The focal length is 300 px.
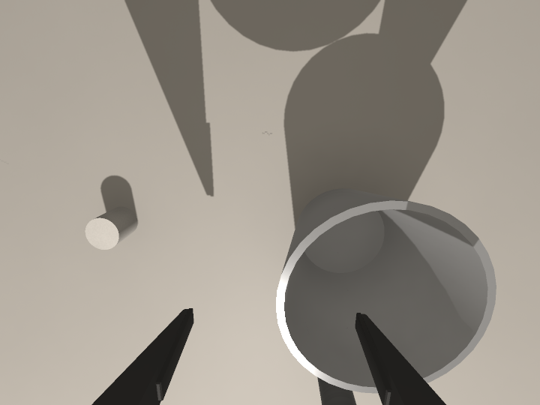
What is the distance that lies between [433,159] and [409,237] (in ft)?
0.17

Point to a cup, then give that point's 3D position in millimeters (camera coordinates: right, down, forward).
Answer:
(385, 281), at (63, 44, 166)

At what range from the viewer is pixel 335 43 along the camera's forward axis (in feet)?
0.52

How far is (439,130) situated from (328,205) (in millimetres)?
91

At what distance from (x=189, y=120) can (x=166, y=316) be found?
5.09 inches

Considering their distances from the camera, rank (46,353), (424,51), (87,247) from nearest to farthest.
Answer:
(424,51)
(87,247)
(46,353)

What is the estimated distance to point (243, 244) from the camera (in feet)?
0.62

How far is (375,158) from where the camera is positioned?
17.3 cm

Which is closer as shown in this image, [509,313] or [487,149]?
[487,149]

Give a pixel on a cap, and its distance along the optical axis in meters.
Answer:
(111, 228), 0.162 meters

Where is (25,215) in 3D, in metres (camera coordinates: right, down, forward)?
(-0.151, 0.008, 0.186)

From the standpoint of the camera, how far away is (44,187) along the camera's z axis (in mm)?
181

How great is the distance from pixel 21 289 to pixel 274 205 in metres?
0.18

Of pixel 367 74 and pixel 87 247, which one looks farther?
pixel 87 247

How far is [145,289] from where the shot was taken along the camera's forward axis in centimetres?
19.7

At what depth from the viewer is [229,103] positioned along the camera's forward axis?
0.17 m

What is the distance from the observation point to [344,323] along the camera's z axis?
14.9 cm

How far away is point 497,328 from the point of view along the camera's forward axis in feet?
0.65

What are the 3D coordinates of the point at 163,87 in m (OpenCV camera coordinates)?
(-0.058, -0.063, 0.166)
